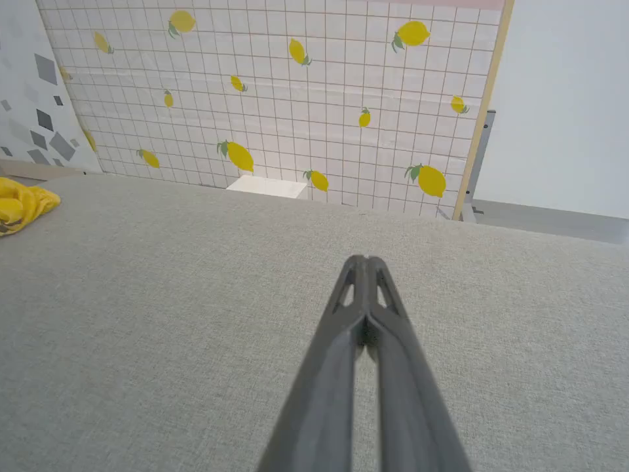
The camera is separated from the spot at column 77, row 305 by 306 mm.
Of the spot at column 397, row 78 and the spot at column 44, row 105, the one sitting further away is the spot at column 44, row 105.
When the spot at column 34, row 306 and the spot at column 328, row 86 are compared by distance to the camera, the closer is the spot at column 34, row 306.
The distance from the camera to the spot at column 72, row 307 is 306 mm.
In the real scene, the spot at column 72, row 307 and the spot at column 397, row 78 are separated by 779 mm, point to point.
The spot at column 608, row 199 lies at roughly 900 mm from the camera.
Measured point to point, the spot at column 328, row 86 and the spot at column 34, row 306 are 758 mm apart.
